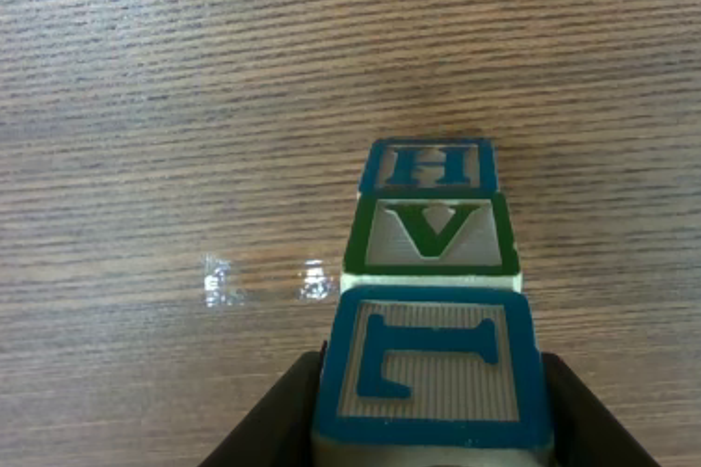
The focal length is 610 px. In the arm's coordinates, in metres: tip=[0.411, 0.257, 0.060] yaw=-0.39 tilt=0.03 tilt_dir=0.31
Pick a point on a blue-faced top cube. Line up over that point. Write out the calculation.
Blue-faced top cube: at (421, 168)
Going straight down, the gripper lands at: (427, 188)
Offset right in the picture ≈ -0.002 m
Offset up in the picture ≈ 0.015 m
Picture right, in the arm's axes = (cos(yaw), sin(yaw)) = (cos(-0.39), sin(-0.39)) = (0.925, -0.380)
Picture up, in the arm's axes = (-sin(yaw), cos(yaw)) = (0.380, 0.925)
Move = offset right × picture right + offset up × picture up = -0.002 × (0.925, -0.380) + 0.015 × (0.380, 0.925) = (0.004, 0.015) m
New position = tip + move = (0.411, 0.257) + (0.004, 0.015) = (0.415, 0.272) m
Length of the move = √(0.004² + 0.015²) = 0.016 m
Lined up to begin with (within 0.02 m)? 0.016 < 0.02, so yes
